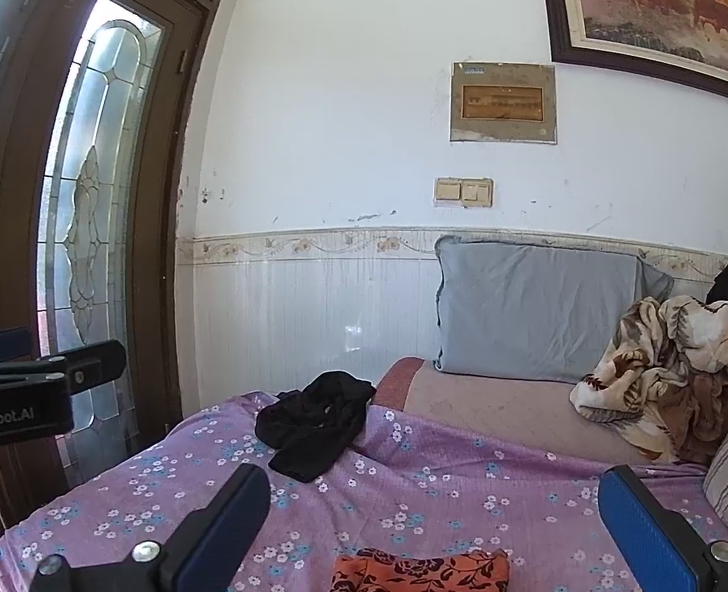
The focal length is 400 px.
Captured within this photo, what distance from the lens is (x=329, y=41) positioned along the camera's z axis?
4.291 ft

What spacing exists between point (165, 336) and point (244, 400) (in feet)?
1.496

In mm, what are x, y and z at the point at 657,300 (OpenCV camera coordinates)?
(824, -11, 917)

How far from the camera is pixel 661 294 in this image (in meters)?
0.912

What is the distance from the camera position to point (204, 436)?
1001 millimetres

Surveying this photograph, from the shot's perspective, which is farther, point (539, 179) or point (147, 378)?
point (147, 378)

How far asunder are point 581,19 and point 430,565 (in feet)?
5.246

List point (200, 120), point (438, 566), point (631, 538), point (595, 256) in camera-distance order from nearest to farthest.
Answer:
point (631, 538) < point (438, 566) < point (595, 256) < point (200, 120)

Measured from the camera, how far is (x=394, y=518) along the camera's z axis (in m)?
0.679

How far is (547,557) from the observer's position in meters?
0.520

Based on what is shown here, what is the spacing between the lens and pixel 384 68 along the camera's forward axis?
124.1 cm

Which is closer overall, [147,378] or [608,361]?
[608,361]

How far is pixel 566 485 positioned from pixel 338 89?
139.8 cm

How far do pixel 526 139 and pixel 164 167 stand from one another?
128.2 cm

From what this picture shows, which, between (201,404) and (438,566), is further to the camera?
(201,404)

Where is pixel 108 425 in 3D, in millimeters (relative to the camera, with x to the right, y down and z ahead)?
(-905, 397, 1129)

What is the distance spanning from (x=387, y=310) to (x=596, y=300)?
0.628 m

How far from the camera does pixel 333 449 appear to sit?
91.0 centimetres

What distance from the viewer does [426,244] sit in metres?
1.210

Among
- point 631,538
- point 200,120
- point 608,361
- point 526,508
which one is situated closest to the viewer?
point 631,538

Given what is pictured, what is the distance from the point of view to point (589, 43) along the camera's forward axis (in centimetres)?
99.1

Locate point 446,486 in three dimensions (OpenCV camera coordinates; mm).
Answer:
(170, 409, 781)

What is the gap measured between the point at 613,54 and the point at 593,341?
979 mm
